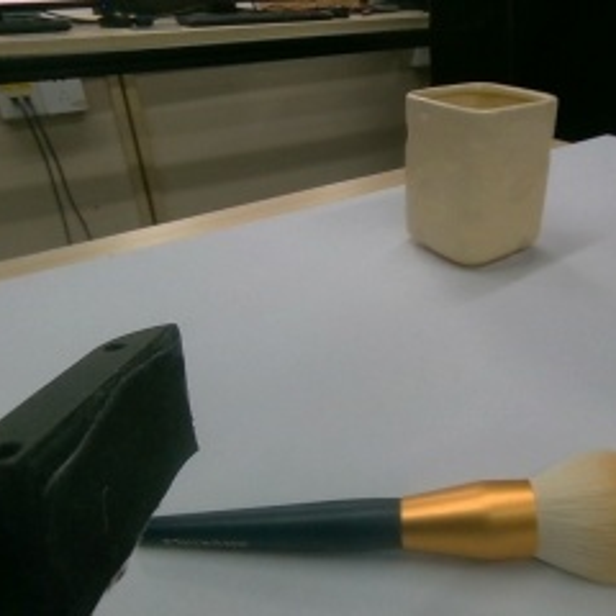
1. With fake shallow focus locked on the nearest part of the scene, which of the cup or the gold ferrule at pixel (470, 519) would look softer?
the cup
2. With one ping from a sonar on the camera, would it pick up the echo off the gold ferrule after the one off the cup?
no
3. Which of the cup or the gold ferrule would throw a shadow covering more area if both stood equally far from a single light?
the cup
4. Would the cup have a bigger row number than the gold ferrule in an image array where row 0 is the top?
no
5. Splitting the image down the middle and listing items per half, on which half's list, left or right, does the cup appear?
right
